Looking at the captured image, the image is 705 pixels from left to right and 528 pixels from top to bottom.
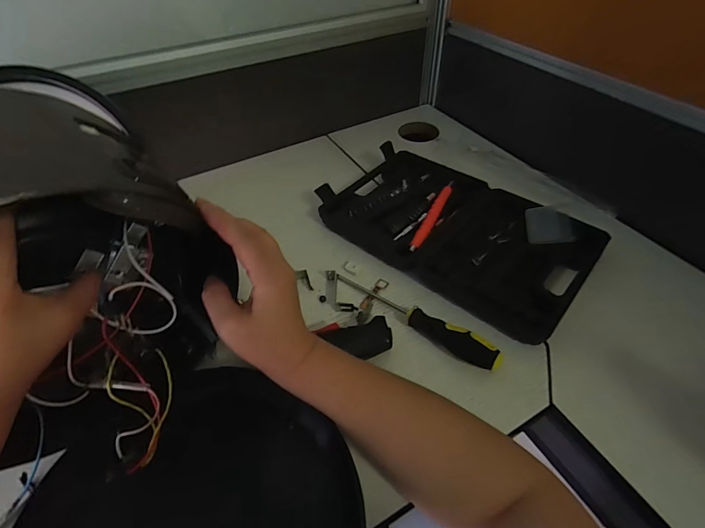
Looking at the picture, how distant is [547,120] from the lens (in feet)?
2.81

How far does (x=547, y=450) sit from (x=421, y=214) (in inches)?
13.44

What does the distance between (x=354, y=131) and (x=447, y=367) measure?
52.0 centimetres

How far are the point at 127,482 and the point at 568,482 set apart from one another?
471 mm

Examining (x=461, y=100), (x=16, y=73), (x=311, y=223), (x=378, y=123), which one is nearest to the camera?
(x=16, y=73)

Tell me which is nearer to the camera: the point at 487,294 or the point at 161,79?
the point at 487,294

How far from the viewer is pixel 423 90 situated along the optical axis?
789 millimetres

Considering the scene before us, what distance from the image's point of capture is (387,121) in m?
0.77

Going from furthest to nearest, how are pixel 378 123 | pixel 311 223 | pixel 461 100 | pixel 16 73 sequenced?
1. pixel 461 100
2. pixel 378 123
3. pixel 311 223
4. pixel 16 73

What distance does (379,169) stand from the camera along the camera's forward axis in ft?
2.03

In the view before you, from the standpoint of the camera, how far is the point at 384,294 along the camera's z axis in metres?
0.47

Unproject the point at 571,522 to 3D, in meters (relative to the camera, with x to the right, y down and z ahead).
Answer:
(0.152, 0.180, 0.260)

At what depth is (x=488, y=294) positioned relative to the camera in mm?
446

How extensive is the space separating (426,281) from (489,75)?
748 millimetres

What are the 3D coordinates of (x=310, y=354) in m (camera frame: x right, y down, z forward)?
(-0.032, 0.070, 0.292)

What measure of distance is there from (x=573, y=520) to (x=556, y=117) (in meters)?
0.83

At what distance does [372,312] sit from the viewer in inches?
17.69

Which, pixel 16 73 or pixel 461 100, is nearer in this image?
pixel 16 73

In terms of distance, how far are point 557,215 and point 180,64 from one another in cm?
58.9

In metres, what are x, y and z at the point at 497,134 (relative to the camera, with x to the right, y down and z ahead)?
(0.406, -0.361, 1.044)

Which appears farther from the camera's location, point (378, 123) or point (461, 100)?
point (461, 100)

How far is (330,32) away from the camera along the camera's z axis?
0.66m

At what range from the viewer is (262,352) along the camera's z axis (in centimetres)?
27.1
